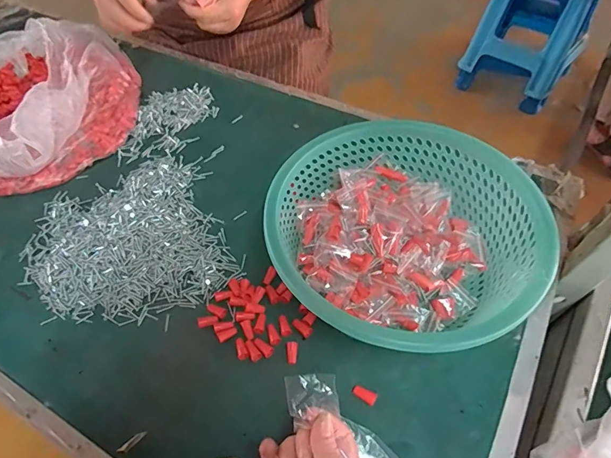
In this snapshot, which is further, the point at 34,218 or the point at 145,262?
the point at 34,218

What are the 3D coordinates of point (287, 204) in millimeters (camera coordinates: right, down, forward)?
(-21, -27, 459)

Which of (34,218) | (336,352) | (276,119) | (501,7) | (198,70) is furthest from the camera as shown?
(501,7)

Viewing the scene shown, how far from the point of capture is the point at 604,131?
1513 mm

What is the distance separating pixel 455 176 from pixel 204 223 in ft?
1.05

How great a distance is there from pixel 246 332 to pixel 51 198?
1.193ft

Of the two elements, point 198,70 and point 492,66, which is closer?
point 198,70

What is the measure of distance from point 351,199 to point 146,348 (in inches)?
11.47

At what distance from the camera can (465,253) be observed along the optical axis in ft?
1.54

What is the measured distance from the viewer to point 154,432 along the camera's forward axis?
0.39 metres

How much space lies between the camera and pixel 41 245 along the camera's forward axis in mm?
525

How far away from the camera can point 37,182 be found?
580mm

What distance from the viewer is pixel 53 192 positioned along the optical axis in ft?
1.91

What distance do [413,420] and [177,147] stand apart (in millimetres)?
497

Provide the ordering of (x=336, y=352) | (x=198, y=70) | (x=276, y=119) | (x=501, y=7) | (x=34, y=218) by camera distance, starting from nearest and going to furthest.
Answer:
(x=336, y=352) → (x=34, y=218) → (x=276, y=119) → (x=198, y=70) → (x=501, y=7)

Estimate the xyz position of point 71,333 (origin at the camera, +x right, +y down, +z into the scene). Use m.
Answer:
(-0.276, 0.123, 0.457)

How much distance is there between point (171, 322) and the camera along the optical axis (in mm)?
461

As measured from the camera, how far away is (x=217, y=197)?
1.879 ft

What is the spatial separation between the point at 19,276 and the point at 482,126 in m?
1.81

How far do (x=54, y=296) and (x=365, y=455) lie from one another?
1.305 feet

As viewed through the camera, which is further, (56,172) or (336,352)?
(56,172)

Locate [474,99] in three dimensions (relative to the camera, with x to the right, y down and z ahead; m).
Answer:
(0.714, -0.544, 1.837)

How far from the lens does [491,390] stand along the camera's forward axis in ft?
1.36
